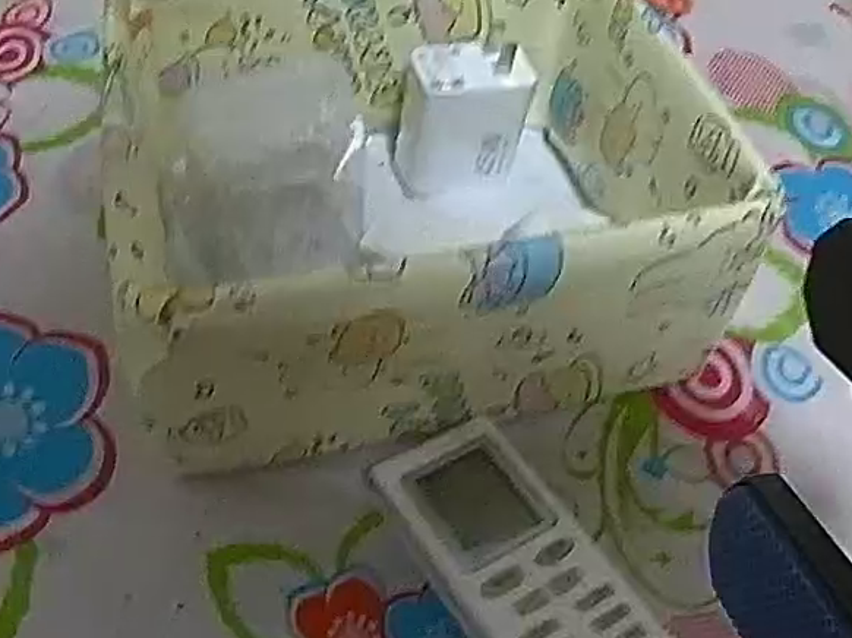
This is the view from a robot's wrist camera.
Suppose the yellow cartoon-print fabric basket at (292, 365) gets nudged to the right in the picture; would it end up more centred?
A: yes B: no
A
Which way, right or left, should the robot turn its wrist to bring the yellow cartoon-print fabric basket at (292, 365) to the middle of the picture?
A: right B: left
B
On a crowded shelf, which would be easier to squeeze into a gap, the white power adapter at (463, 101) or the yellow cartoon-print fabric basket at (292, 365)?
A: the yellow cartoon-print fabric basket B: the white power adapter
B
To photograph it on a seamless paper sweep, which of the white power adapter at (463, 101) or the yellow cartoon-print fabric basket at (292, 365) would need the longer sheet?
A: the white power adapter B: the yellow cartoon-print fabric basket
B
